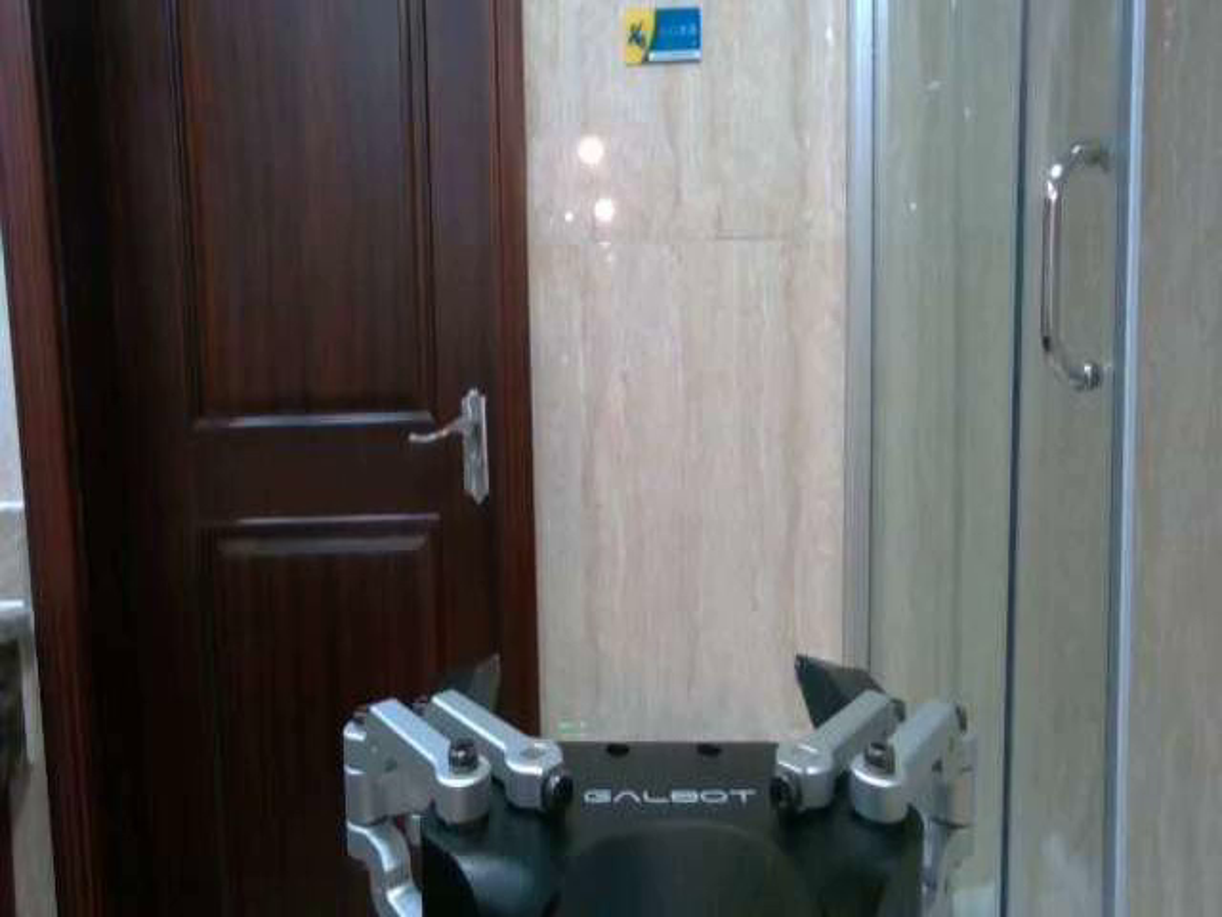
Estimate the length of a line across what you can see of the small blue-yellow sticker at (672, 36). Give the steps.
Real span ≈ 11.9 cm
Edges: (627, 36), (701, 36)
Span in pixels = 701 - 627 = 74 px
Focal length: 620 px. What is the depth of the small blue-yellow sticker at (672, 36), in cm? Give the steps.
Distance = focal length × real span / span in pixels = 620 × 11.9 / 74 = 99.7 cm
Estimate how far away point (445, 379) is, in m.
1.10
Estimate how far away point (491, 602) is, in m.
1.12
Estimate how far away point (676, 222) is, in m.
0.99
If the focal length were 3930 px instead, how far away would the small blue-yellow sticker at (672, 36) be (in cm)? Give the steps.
Distance = focal length × real span / span in pixels = 3930 × 11.9 / 74 = 632.0 cm
